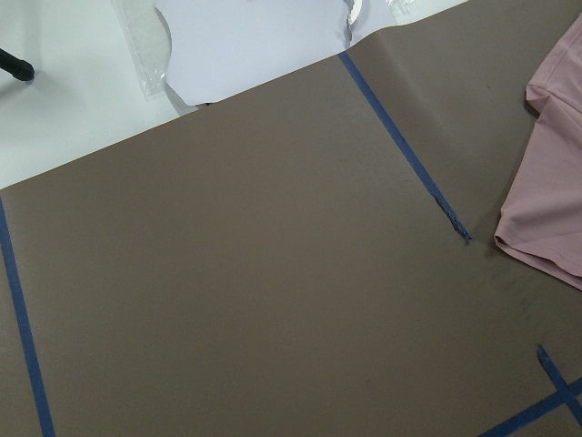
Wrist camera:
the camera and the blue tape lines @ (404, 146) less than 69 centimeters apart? Yes
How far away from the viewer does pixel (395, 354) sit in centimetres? 36.5 centimeters
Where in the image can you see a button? No button in this image
